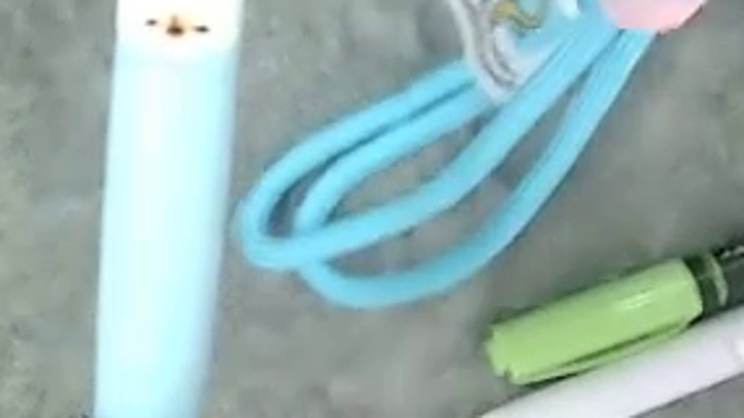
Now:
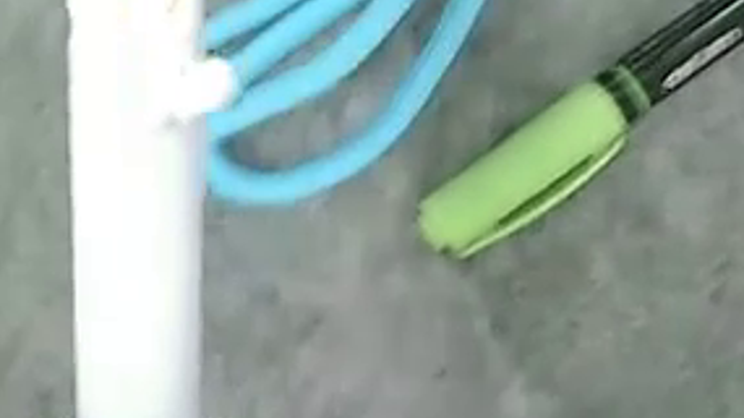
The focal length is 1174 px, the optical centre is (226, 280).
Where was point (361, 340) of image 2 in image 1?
out of view
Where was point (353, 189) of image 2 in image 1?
[415, 298]
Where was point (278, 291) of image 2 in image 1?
[330, 385]
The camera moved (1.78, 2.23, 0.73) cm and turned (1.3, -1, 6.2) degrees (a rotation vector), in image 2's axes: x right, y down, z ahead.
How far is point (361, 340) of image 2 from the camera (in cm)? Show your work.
Same point in image 1: out of view, so can't triangulate
Depth by eye ~ 23.6 cm
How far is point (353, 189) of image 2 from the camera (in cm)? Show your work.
Same point in image 1: (415, 298)
Lens distortion: small
Without the rotation = (415, 298) rotated by (-1.3, 1, -6.2) degrees = (438, 303)
Disparity in y = 303 - 189 = 114 px
Pixels from centre = 303 - 280 = 23 px
Depth = (focal length * move down - pixels from centre * move ahead) / disparity = (1174 * 2.23 - 23 * 0.73) / 114 = (2618.02 - 16.79) / 114 = 2601.23 / 114 = 22.8 cm
